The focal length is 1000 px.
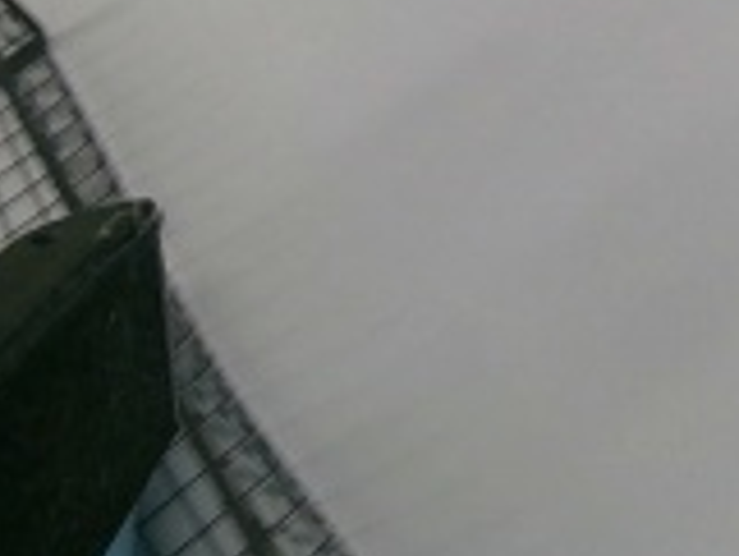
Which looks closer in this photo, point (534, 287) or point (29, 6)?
point (534, 287)

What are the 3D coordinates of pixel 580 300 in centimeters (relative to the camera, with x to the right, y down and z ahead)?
(5.8, 0.6, 27.0)

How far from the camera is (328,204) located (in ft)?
1.02

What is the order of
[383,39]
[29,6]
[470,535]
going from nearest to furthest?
[470,535] < [383,39] < [29,6]

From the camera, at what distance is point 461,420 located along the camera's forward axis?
269mm

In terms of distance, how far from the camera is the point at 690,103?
0.923 ft

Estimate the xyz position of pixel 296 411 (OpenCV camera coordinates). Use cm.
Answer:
(-1.9, 3.7, 28.8)

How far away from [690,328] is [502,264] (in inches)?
2.22

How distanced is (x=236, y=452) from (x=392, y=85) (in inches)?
4.83

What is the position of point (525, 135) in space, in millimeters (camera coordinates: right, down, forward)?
(48, -43, 297)

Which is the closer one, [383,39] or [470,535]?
[470,535]

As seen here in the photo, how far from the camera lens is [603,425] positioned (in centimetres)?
25.5

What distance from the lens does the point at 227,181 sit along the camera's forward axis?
328 mm

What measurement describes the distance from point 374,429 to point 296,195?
0.08 m

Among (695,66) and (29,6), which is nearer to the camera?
(695,66)

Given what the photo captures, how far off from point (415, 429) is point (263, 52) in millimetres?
147

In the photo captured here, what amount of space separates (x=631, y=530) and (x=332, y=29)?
191 millimetres

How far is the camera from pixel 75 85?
37.0cm

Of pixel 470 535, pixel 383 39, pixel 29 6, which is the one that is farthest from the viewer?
pixel 29 6

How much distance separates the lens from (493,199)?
292 mm

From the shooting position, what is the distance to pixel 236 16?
0.36 meters

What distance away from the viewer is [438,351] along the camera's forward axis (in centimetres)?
28.0

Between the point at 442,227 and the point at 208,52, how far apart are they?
4.61 inches
